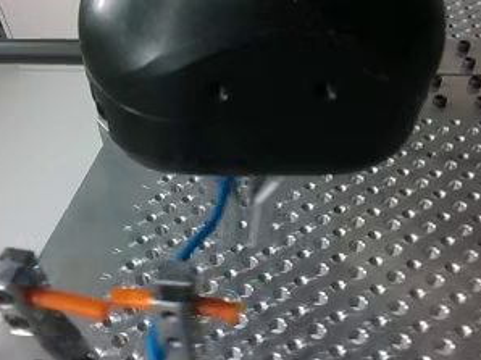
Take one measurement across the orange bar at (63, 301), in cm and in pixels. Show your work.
Physical size ≈ 1.4 cm
Opposite edges: (24, 293), (107, 311)
Size in the image = √((107 − 24)² + (311 − 293)²) = 85 px
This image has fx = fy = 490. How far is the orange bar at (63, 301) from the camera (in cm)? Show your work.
Depth = focal length × physical size / size in the image = 490 × 1.4 / 85 = 8.1 cm
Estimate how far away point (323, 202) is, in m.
0.317
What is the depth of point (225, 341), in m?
0.252
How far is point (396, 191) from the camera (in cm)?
31.8
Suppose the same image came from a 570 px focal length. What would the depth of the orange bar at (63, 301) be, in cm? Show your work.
Depth = focal length × physical size / size in the image = 570 × 1.4 / 85 = 9.4 cm
